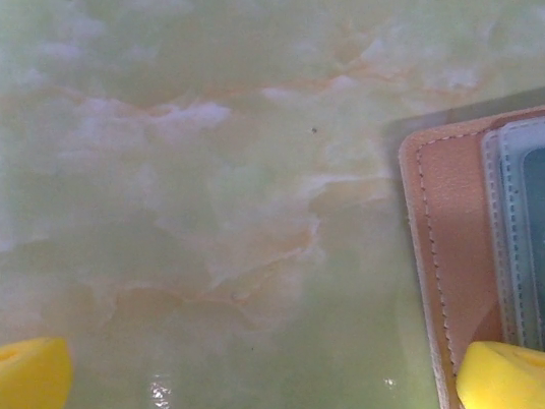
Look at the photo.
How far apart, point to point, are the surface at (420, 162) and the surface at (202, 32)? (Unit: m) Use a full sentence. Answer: The distance separating the surface at (420, 162) and the surface at (202, 32) is roughly 0.059 meters.
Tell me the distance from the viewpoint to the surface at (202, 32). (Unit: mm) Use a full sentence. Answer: The surface at (202, 32) lies at roughly 92 millimeters from the camera.
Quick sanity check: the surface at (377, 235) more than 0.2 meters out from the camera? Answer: no
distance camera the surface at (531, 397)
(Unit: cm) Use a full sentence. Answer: In camera coordinates, the surface at (531, 397) has a depth of 7.1 centimeters.
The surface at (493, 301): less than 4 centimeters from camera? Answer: no
